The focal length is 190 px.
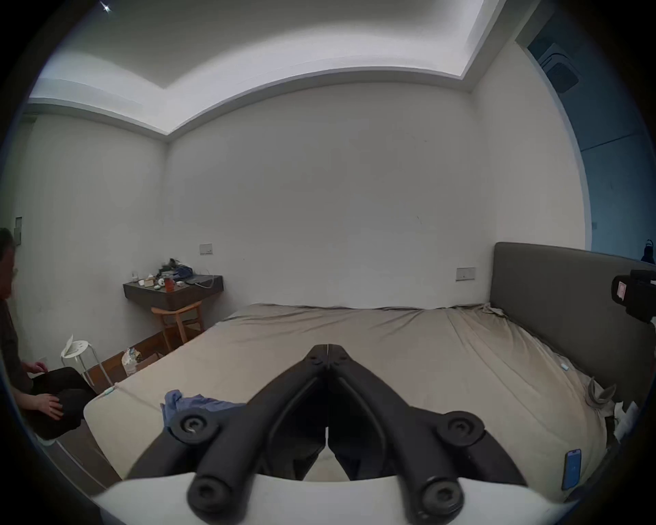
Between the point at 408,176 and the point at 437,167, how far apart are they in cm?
24.4

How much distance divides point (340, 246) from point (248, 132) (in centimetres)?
128.8

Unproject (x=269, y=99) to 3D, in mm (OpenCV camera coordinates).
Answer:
(-528, -1458, 1279)

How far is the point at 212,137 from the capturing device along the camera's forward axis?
141.6 cm

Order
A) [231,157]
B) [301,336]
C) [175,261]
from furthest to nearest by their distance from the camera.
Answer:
[175,261] > [231,157] > [301,336]

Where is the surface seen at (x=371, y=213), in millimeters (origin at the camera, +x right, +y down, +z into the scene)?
(297, -342, 1295)

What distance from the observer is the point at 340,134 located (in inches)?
48.87

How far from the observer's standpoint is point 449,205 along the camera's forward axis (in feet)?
3.887

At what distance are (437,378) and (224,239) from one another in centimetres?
173.6

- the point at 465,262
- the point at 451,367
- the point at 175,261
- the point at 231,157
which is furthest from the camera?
the point at 175,261

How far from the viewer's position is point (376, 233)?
4.296 ft

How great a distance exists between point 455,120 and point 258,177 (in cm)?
167.2

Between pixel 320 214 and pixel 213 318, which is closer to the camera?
pixel 320 214

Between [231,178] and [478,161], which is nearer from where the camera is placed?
[478,161]

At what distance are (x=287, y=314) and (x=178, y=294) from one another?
2.621ft

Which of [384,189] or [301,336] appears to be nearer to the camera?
[301,336]

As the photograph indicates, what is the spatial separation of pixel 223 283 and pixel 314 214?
102.3 centimetres

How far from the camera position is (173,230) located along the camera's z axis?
1.630 metres

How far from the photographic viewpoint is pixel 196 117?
1.273 m

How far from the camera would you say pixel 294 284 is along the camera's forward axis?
4.806ft

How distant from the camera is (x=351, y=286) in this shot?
4.565ft

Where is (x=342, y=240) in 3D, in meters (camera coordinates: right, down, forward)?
(0.103, -0.160, 1.355)

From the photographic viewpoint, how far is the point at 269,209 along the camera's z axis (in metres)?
1.415
